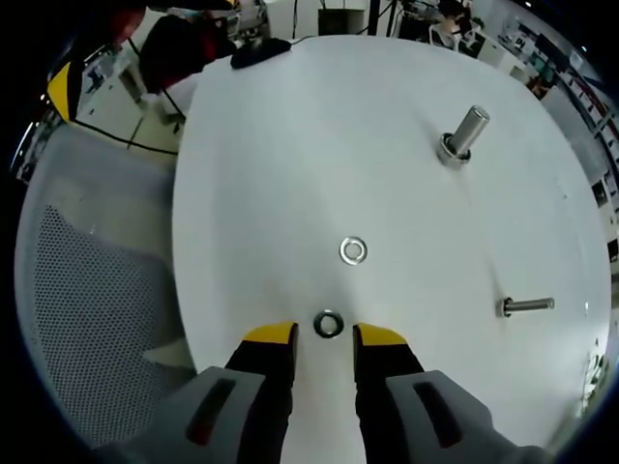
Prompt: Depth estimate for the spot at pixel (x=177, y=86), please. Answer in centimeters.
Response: approx. 55.8 centimeters

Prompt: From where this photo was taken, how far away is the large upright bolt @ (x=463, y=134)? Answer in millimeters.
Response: approx. 124 millimeters

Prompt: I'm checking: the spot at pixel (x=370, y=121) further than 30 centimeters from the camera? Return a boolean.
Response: false

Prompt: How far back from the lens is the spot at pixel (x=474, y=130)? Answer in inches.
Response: approx. 4.4 inches

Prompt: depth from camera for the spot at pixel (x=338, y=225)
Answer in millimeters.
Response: approx. 143 millimeters

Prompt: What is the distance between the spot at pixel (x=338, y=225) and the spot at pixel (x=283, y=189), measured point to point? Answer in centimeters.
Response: approx. 5.0 centimeters

